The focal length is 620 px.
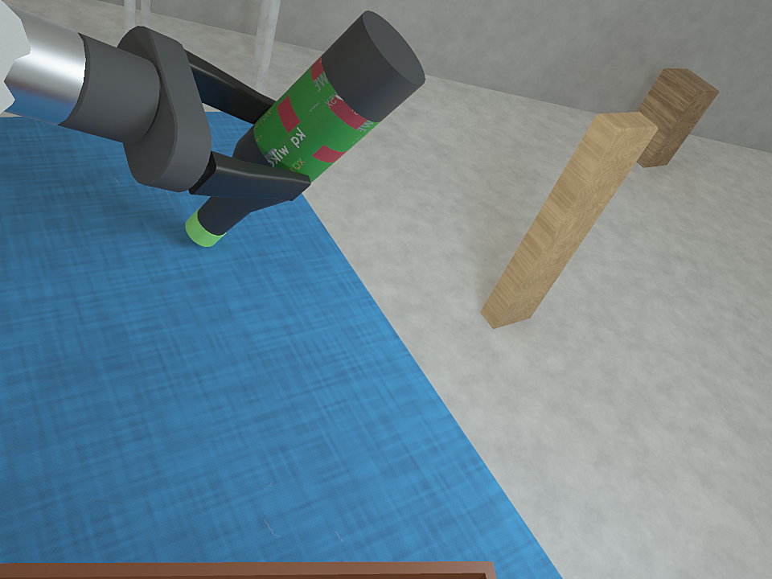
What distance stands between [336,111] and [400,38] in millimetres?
74

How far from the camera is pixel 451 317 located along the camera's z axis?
162.0 centimetres

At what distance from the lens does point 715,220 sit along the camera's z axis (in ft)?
8.108

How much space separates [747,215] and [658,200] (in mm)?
461

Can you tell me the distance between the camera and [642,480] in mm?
1424

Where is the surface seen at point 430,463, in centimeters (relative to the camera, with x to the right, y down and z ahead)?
(3.2, 12.5, 44.7)

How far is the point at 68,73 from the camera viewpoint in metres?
0.319

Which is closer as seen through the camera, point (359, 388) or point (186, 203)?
point (359, 388)

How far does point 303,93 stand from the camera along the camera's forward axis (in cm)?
42.2

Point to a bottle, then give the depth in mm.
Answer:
[321, 116], 420 mm

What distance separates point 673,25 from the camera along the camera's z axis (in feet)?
8.609

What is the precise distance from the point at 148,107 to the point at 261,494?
244 millimetres

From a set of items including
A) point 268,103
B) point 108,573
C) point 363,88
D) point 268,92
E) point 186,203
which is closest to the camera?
point 108,573

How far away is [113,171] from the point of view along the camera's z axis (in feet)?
1.855

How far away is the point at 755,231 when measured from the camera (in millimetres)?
2512

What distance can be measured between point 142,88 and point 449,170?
184.8 centimetres

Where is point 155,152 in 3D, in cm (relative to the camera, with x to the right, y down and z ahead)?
(-13.5, -8.0, 36.3)

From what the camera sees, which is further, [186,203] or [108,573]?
[186,203]
